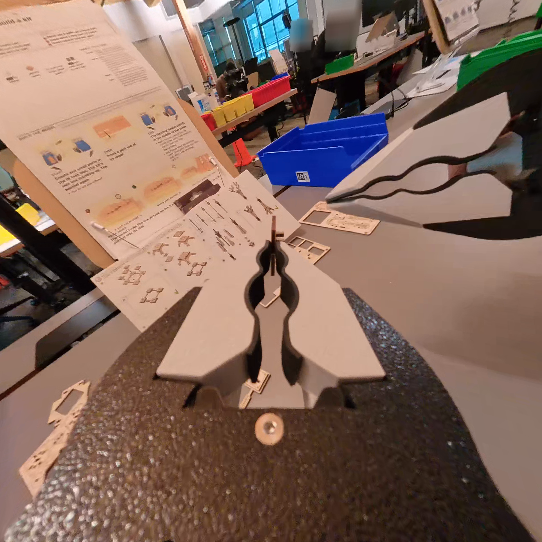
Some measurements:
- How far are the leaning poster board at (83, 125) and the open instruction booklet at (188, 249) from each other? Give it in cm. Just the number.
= 28
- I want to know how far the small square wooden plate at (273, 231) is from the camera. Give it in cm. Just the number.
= 15
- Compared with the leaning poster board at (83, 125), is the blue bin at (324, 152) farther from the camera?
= Yes
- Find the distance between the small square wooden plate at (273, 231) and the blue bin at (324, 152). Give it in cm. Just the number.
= 48
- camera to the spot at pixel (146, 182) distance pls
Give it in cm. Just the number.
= 44
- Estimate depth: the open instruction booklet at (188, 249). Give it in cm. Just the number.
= 43
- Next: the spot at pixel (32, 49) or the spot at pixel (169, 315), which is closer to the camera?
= spot at pixel (169, 315)
